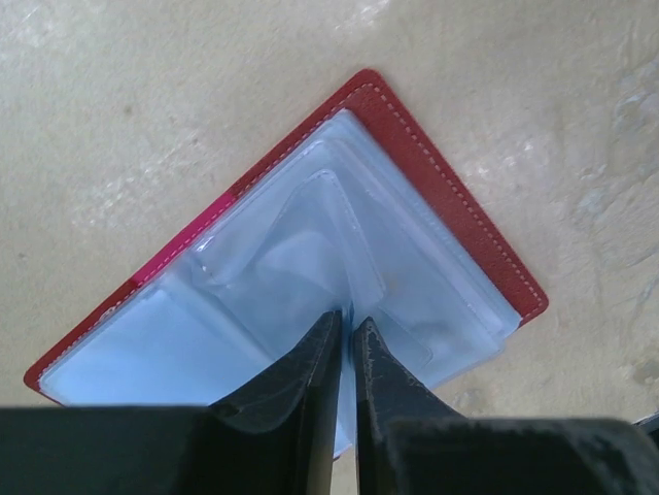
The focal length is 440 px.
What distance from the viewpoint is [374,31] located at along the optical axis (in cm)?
12.7

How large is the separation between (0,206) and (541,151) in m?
0.172

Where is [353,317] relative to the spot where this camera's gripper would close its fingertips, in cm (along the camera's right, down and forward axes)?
(0.2, -0.2, 0.2)

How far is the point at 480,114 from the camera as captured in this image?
0.441ft

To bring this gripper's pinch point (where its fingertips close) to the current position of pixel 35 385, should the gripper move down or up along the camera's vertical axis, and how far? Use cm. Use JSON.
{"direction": "down", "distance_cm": 2.4}

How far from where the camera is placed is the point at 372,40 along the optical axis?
0.128 metres

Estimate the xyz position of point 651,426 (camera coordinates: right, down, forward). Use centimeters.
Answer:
(14.0, 7.8, 17.8)

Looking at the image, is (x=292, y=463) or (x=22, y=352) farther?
(x=22, y=352)

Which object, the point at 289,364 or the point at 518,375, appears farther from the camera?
the point at 518,375

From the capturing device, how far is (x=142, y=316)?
15.6 centimetres

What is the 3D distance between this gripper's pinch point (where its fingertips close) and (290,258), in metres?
0.029

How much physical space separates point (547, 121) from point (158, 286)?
13.8 cm

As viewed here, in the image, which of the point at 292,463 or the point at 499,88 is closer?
the point at 292,463

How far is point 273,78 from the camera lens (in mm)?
132

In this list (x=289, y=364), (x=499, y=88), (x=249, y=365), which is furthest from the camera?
(x=249, y=365)

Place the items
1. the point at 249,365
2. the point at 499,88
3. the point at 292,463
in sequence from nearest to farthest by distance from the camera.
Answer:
the point at 292,463 < the point at 499,88 < the point at 249,365

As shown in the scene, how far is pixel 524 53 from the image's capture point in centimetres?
12.8

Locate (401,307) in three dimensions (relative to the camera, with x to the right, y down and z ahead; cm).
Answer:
(2.5, 2.1, 15.2)

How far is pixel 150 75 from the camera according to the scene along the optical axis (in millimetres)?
133

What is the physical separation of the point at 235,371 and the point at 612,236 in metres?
0.143

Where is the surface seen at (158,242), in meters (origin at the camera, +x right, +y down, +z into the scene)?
(-0.056, -0.001, 0.150)

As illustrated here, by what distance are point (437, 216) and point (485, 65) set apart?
48mm

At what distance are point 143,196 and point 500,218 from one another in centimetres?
11.7

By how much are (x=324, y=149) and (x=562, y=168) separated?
0.258ft

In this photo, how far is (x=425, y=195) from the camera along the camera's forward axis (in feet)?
0.468

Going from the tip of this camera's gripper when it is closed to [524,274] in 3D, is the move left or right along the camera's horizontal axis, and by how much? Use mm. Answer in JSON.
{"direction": "right", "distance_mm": 64}

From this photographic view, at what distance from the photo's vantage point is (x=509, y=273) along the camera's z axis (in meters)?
0.152
